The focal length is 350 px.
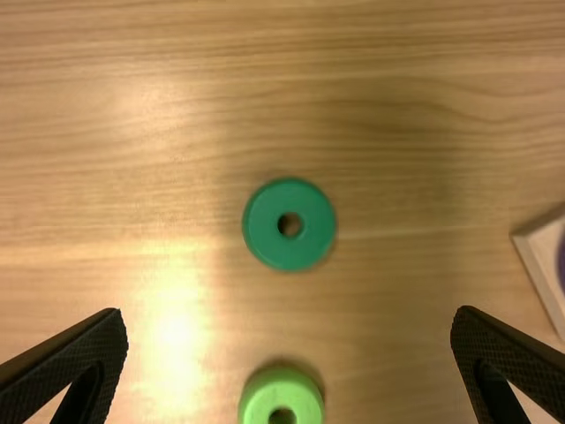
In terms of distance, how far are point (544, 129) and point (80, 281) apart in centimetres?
33.1

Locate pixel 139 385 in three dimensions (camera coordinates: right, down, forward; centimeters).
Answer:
(-9.3, 11.2, 21.8)

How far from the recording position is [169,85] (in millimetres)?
221

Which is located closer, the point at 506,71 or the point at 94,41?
the point at 94,41

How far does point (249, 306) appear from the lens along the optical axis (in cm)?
22.5

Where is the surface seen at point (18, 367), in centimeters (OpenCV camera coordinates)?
(-4.7, 2.8, 6.0)

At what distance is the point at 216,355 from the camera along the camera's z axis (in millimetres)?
222

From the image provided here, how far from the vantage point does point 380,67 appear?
0.767 ft

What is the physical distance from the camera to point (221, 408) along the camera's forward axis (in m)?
0.22

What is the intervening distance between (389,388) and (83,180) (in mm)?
243

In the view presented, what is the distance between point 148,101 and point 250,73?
0.222ft

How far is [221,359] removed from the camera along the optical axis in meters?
0.22

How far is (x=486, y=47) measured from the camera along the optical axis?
24.0 centimetres

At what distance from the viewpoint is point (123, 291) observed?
218 millimetres

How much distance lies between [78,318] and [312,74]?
0.22m

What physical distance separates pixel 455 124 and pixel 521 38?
0.264ft

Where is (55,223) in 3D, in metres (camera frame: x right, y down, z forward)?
(-0.144, 0.009, 0.215)

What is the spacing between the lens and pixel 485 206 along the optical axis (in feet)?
0.79

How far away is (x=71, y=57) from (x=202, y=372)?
0.22 metres

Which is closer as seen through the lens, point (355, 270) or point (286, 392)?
point (286, 392)
